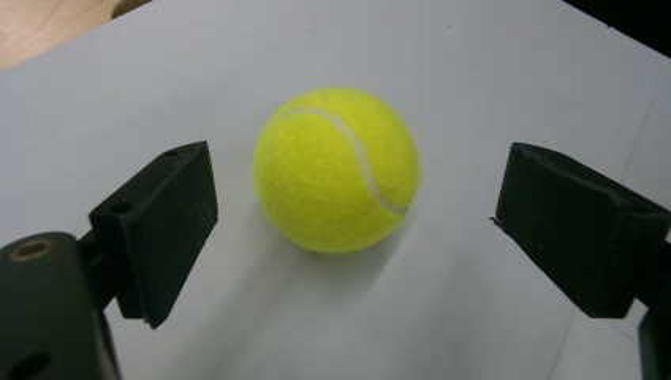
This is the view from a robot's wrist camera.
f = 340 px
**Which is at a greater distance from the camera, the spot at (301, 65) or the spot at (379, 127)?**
The spot at (301, 65).

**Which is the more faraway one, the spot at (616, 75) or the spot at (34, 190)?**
The spot at (616, 75).

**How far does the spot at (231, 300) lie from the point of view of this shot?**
0.142 m.

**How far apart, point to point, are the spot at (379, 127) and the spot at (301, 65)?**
0.114 m.

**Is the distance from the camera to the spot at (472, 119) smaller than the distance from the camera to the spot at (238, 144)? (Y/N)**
N.

